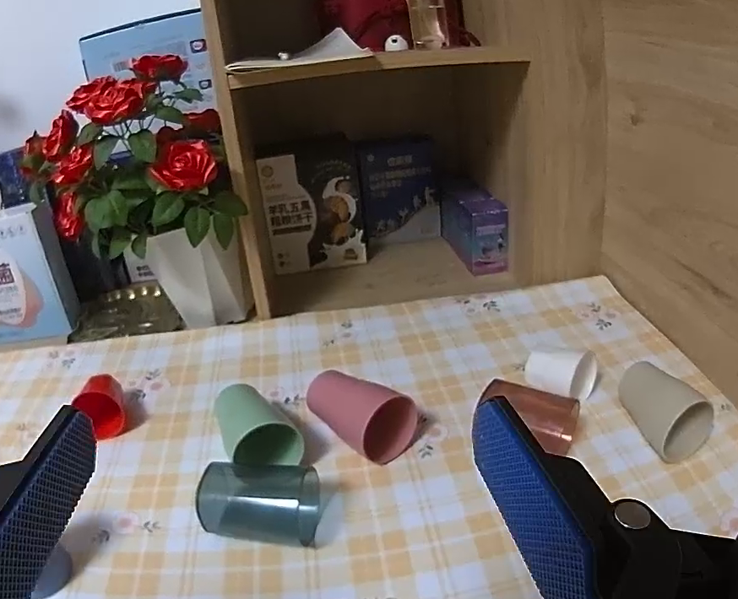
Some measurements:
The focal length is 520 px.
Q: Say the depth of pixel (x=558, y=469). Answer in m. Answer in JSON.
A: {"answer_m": 0.090}
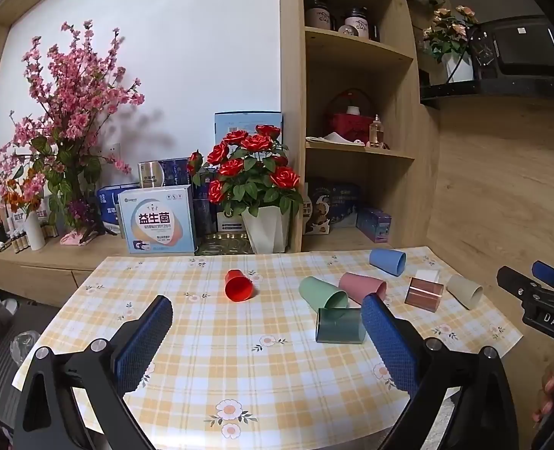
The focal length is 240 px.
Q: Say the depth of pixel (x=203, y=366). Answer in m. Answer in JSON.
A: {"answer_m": 0.342}
